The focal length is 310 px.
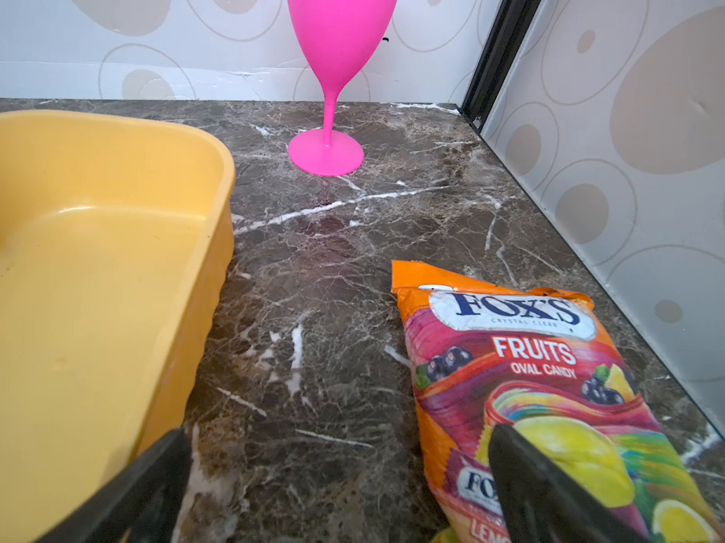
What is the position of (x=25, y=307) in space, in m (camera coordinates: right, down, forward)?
(-0.193, 0.019, 0.159)

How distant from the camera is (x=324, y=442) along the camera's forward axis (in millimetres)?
150

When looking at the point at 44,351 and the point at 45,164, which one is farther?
the point at 45,164

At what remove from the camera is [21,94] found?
0.311 metres

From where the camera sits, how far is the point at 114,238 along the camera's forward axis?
195 mm

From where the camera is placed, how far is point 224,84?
36.0 centimetres

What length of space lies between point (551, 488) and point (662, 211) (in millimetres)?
295

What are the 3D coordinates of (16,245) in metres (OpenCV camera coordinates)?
(-0.220, -0.016, 0.176)

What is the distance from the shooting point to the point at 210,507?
0.127 m

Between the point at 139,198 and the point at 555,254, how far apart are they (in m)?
0.320

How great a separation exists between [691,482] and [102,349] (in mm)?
288

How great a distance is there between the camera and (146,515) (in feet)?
0.247

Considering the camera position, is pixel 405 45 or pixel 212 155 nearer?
pixel 212 155

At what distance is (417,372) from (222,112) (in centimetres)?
31.6

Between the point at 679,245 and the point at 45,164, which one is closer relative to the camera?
the point at 45,164

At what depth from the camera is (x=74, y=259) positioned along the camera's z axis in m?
0.181

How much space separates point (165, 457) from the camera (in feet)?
0.259

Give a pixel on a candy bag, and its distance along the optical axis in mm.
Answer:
(531,376), 153 mm
